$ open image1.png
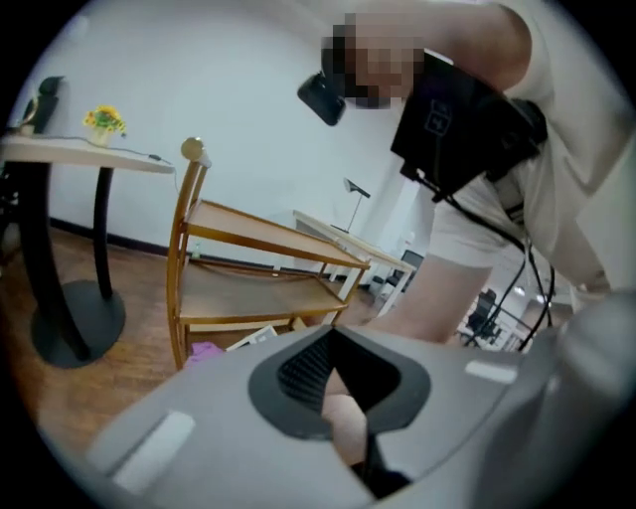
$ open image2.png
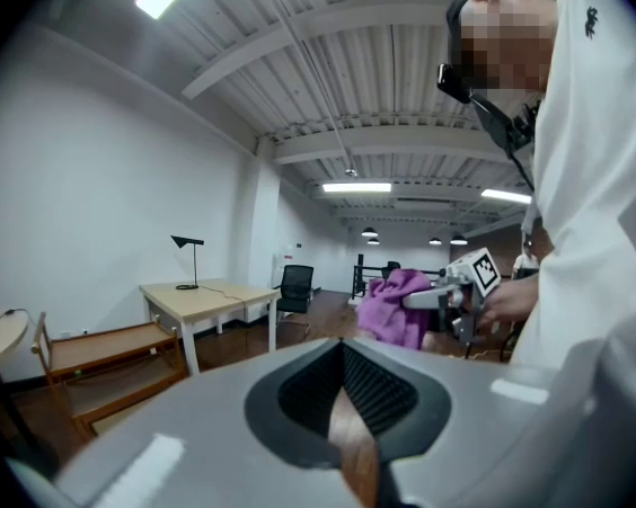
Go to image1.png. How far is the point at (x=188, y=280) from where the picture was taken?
The point at (x=188, y=280) sits about 34.2 cm away.
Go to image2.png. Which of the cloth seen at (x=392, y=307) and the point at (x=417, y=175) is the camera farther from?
The point at (x=417, y=175), I'd say.
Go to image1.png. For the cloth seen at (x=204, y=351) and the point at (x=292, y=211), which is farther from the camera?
The farther one is the point at (x=292, y=211).
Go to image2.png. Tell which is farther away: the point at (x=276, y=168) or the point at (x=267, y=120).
The point at (x=276, y=168), I'd say.
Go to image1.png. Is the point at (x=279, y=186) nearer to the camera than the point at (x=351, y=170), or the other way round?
the point at (x=279, y=186)
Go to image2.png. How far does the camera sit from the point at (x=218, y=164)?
Maybe 177.5 cm.
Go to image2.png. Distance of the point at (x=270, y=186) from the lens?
Close to 243.5 cm.
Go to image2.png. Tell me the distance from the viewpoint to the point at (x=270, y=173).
The depth is 240.7 cm.
